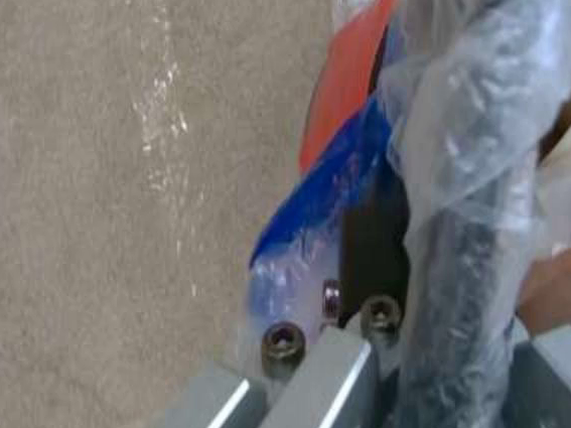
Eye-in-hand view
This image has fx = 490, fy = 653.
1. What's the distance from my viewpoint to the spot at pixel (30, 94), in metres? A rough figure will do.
0.42 metres from the camera.
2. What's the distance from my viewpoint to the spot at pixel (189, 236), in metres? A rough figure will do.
0.44 metres from the camera.
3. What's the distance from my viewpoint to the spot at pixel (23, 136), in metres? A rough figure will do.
0.42 metres from the camera.
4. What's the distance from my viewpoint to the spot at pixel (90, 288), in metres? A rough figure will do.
0.43 metres from the camera.
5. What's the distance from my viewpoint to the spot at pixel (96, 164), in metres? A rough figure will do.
0.43 metres from the camera.
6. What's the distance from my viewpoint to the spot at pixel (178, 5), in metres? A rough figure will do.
0.43 metres from the camera.
